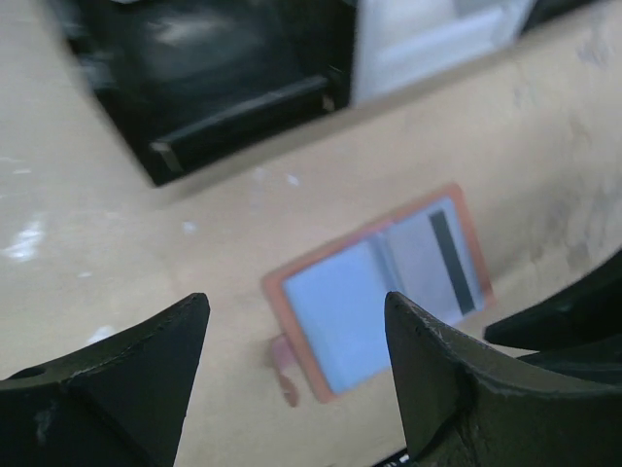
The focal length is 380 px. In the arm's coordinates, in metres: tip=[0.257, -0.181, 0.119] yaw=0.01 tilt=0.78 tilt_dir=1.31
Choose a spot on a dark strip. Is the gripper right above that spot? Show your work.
Dark strip: pixel (439, 221)
Spot straight below the gripper: (260, 261)
Offset right in the image ≈ 0.131 m
Offset up in the image ≈ 0.025 m
Image right, in the arm's axes = (cos(yaw), sin(yaw)) = (cos(0.01), sin(0.01)) = (1.000, 0.010)
Image up, in the arm's axes = (-sin(yaw), cos(yaw)) = (-0.010, 1.000)
Move = offset right × image right + offset up × image up = 0.131 × (1.000, 0.010) + 0.025 × (-0.010, 1.000) = (0.131, 0.026) m
Goal = tip + move = (0.257, -0.181) + (0.131, 0.026) = (0.388, -0.155) m
Distance to move = √(0.131² + 0.026²) = 0.134 m
Lined up (within 0.02 m)? 0.134 ≥ 0.02, so no
